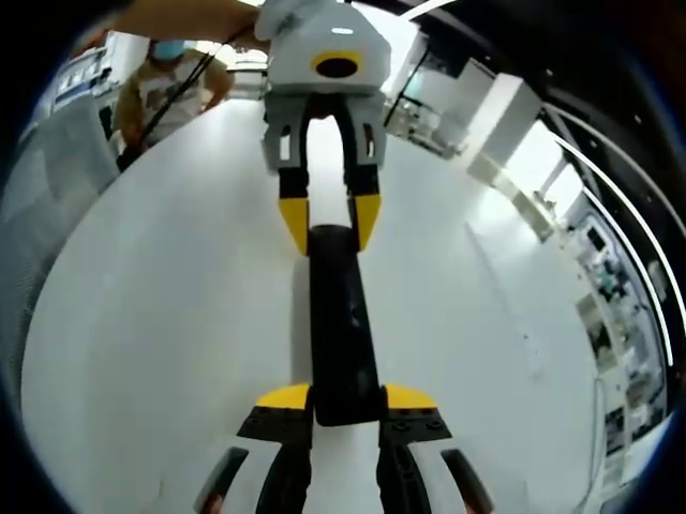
pixel (282,362) z-depth ... 14.1 centimeters
camera depth of pixel (496,124) ... 220.9 centimeters
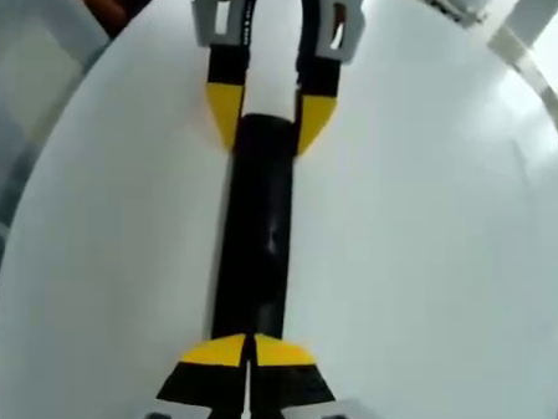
pixel (415,143) z-depth ... 22.0 centimeters
camera depth of pixel (303,41) ... 12.7 centimeters
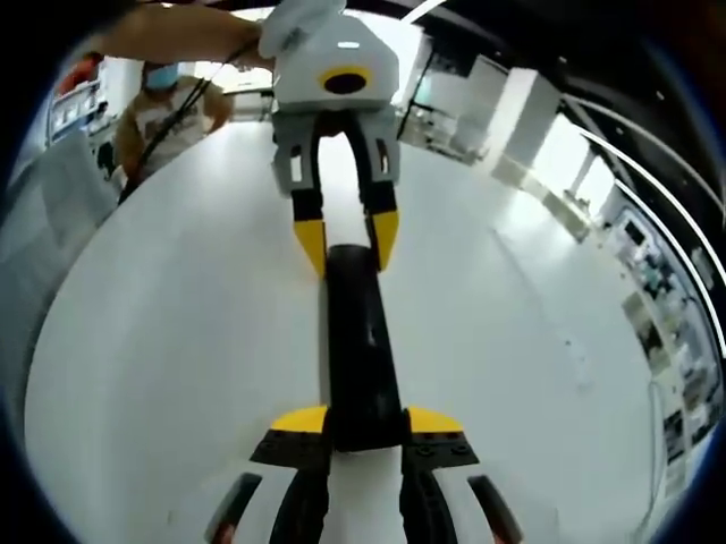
pixel (525,431) z-depth ... 14.1 centimeters
camera depth of pixel (237,201) ... 23.9 centimeters
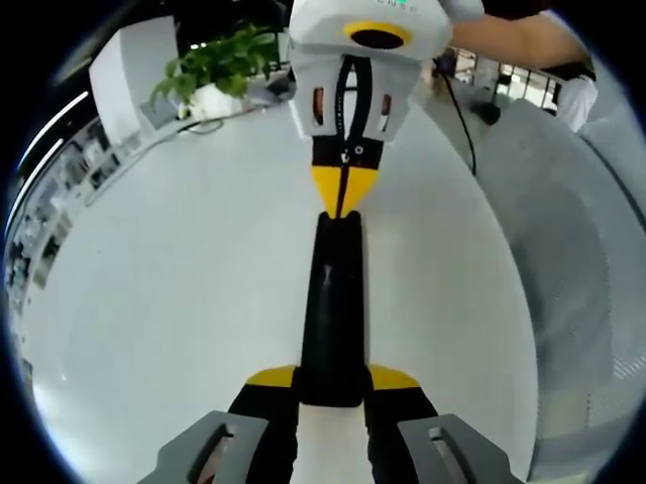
pixel (414,250) z-depth ... 17.8 centimeters
camera depth of pixel (259,117) ... 42.6 centimeters
